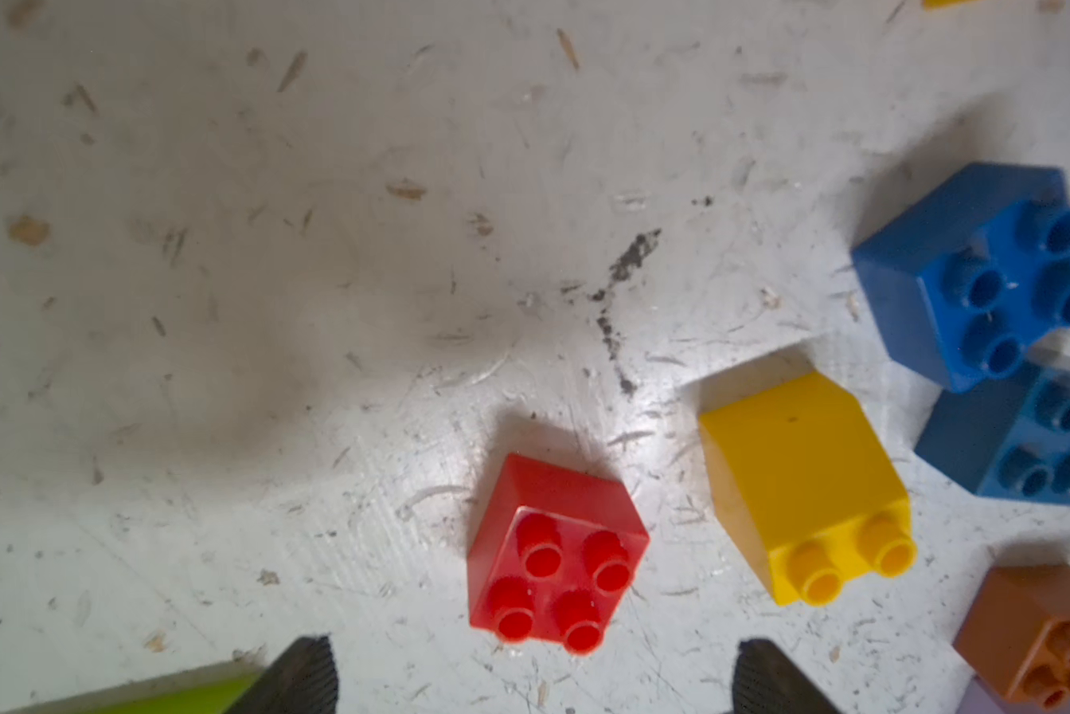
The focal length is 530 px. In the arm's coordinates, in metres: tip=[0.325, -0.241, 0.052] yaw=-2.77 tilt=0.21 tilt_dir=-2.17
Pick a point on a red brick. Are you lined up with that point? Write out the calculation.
Red brick: at (555, 549)
Going straight down, the gripper lands at: (519, 590)
Gap right in the picture ≈ 0.007 m
Gap up in the picture ≈ 0.010 m
Picture right, in the arm's axes = (cos(yaw), sin(yaw)) = (cos(-2.77), sin(-2.77)) = (-0.932, -0.363)
Picture up, in the arm's axes = (-sin(yaw), cos(yaw)) = (0.363, -0.932)
Move = gap right × picture right + gap up × picture up = 0.007 × (-0.932, -0.363) + 0.010 × (0.363, -0.932) = (-0.003, -0.012) m
New position = tip + move = (0.325, -0.241) + (-0.003, -0.012) = (0.322, -0.253) m
Length of the move = √((-0.003)² + (-0.012)²) = 0.012 m
Lined up (within 0.02 m)? 0.012 < 0.02, so yes
